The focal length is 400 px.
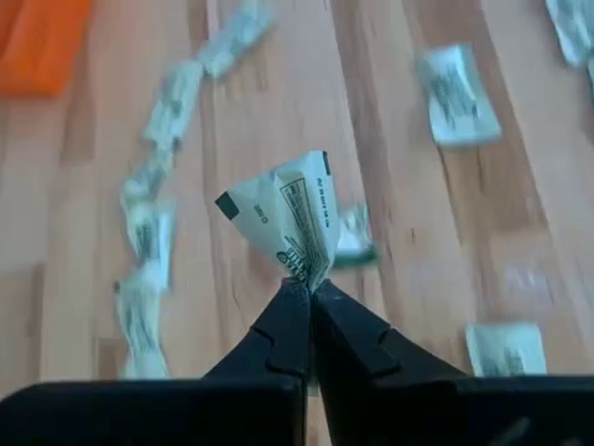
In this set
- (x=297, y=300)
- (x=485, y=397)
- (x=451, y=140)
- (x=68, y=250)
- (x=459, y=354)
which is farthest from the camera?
(x=68, y=250)

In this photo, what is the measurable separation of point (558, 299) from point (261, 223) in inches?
6.76

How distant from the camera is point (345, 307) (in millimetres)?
86

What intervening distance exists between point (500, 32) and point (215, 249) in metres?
0.212

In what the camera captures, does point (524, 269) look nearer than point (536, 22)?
Yes

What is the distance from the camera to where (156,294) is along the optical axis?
236 millimetres

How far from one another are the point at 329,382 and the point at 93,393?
56 millimetres

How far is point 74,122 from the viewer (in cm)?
29.1

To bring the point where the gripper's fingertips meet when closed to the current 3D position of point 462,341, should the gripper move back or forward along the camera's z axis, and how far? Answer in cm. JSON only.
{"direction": "forward", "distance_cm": 9.5}

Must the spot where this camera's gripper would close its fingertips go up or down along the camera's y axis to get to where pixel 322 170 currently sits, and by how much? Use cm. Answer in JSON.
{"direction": "up", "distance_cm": 3.2}

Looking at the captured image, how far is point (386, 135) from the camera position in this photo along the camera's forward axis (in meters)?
0.239

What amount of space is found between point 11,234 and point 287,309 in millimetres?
280

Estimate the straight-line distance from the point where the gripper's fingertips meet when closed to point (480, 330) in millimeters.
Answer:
132

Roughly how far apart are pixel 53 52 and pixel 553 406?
1.139 ft

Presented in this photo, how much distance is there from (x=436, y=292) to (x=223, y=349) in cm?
12.0

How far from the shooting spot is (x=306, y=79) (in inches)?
10.22

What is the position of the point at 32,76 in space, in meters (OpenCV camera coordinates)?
(-0.183, -0.102, 0.266)

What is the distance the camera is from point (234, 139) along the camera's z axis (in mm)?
259

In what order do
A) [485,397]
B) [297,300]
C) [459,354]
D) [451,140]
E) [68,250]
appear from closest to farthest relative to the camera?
[485,397] < [297,300] < [459,354] < [451,140] < [68,250]

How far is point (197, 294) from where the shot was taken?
9.35 inches

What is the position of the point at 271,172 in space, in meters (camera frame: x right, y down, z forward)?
(-0.007, -0.013, 0.101)

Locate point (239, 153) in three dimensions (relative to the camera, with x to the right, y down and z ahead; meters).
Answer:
(-0.037, -0.045, 0.256)

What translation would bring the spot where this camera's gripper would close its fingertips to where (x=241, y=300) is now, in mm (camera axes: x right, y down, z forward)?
(-36, 26, 122)

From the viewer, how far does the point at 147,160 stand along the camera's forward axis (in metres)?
0.265

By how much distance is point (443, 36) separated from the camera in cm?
24.8

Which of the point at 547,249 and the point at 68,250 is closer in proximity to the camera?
the point at 547,249

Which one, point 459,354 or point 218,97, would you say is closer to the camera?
point 459,354
